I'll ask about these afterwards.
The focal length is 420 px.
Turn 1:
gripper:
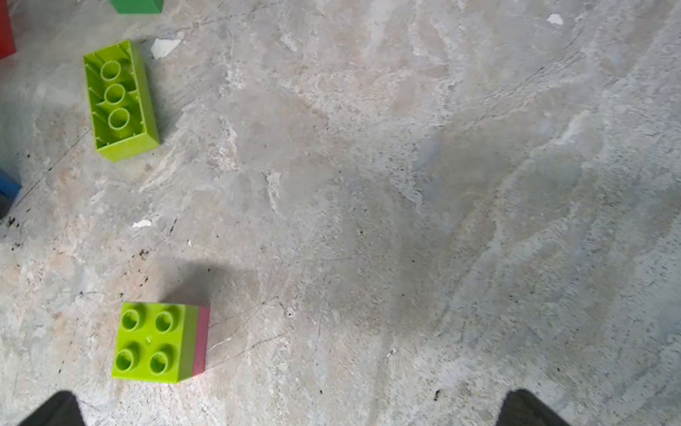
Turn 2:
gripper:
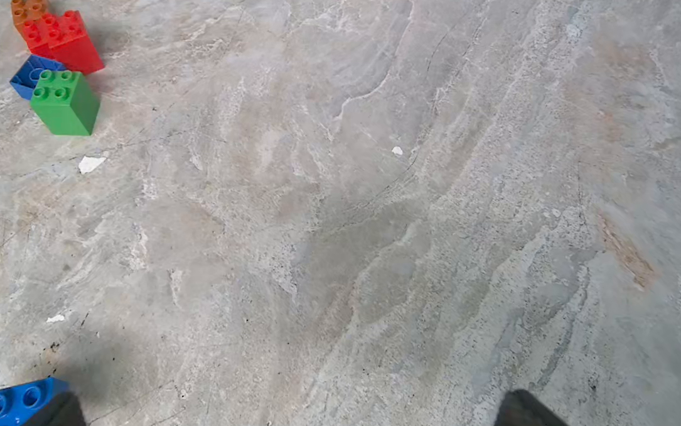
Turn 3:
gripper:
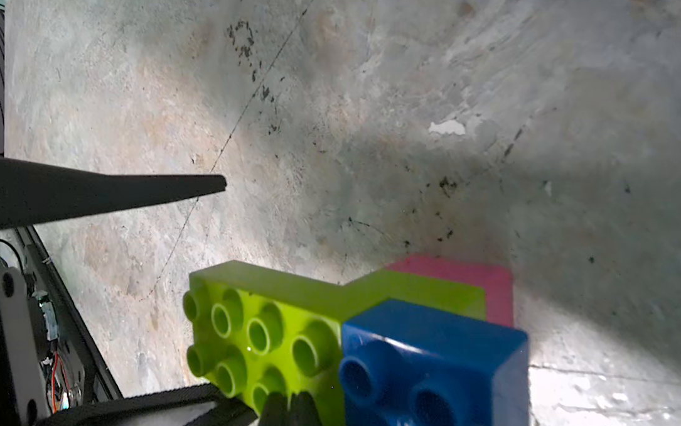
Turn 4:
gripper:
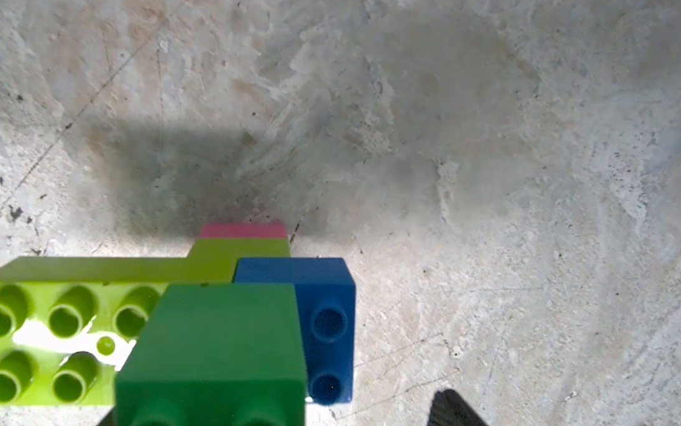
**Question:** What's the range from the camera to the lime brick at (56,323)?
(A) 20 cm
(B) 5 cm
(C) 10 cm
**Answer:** (C)

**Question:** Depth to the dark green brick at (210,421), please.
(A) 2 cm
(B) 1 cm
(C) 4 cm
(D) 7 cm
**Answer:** (D)

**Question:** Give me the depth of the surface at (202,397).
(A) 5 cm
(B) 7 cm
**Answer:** (B)

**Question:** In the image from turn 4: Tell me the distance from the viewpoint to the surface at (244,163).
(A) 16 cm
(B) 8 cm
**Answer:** (A)

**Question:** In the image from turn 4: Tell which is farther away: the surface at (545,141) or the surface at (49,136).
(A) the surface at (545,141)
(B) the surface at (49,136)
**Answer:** (A)

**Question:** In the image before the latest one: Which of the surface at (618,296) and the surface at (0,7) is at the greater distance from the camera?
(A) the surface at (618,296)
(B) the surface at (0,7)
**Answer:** (B)

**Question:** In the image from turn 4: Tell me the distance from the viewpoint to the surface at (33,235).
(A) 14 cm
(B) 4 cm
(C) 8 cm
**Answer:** (A)

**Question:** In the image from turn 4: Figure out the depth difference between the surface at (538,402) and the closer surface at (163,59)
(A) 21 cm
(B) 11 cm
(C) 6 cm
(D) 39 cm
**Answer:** (C)

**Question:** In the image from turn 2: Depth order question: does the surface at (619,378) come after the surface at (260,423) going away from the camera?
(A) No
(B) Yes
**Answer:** (B)

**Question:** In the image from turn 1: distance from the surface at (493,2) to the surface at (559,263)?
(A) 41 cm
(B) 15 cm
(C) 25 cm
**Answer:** (B)

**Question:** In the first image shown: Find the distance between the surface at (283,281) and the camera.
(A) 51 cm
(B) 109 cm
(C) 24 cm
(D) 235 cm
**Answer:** (C)

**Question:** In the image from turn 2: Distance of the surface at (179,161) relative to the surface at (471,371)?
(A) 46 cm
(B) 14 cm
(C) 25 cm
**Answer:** (C)

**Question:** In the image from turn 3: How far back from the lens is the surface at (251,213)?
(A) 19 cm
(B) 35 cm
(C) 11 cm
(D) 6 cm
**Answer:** (A)

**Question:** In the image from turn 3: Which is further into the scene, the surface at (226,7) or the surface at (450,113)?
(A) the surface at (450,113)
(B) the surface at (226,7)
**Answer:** (B)

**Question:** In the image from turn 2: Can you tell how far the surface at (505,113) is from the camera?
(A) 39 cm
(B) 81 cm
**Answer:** (A)

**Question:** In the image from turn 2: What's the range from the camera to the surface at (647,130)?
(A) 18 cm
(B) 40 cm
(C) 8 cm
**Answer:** (B)

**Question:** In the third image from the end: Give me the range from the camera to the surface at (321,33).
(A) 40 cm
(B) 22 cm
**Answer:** (A)

